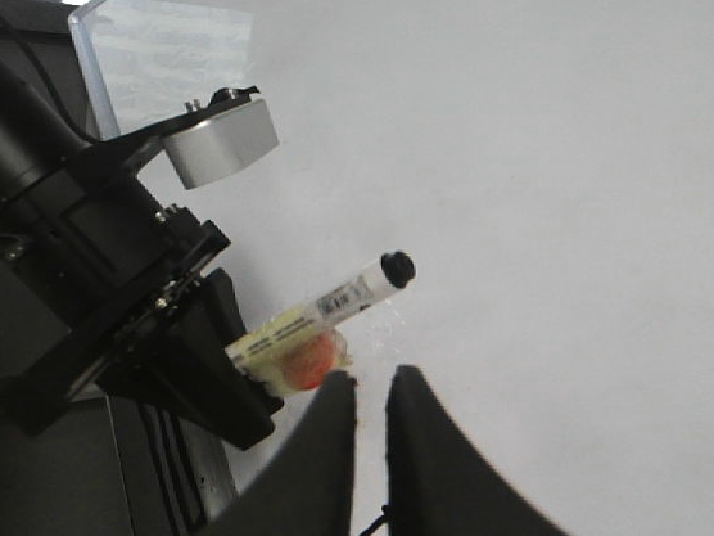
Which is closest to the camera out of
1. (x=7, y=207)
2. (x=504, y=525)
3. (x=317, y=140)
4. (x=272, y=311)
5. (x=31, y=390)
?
(x=504, y=525)

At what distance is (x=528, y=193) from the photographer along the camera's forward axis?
1.197 feet

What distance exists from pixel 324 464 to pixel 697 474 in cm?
24.2

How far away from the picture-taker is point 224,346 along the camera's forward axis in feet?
0.978

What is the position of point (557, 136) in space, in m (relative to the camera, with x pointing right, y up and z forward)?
(0.121, 0.079, 0.373)

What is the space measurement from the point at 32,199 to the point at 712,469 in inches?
11.89

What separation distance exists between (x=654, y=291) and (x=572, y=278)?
0.132 feet

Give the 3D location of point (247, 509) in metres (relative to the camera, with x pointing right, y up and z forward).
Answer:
(-0.012, -0.027, 0.072)

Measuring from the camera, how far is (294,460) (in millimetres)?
82

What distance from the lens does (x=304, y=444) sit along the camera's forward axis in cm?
8.7

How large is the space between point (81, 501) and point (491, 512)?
1.219 metres

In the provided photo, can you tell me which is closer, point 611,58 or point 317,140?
point 611,58

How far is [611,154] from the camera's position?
34.9cm

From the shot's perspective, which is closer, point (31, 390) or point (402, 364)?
point (31, 390)

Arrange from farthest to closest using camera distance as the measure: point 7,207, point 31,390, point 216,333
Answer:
point 216,333, point 7,207, point 31,390

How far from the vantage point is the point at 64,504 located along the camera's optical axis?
3.723 feet

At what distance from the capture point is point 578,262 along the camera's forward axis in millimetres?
331

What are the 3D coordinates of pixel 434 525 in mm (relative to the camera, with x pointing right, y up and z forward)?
(8, -27, 68)

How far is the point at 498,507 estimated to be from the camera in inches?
2.83

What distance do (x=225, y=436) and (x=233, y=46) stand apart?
39.6 centimetres

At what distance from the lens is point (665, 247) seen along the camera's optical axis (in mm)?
313

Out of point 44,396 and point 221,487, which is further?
point 221,487

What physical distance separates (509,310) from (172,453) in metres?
0.243
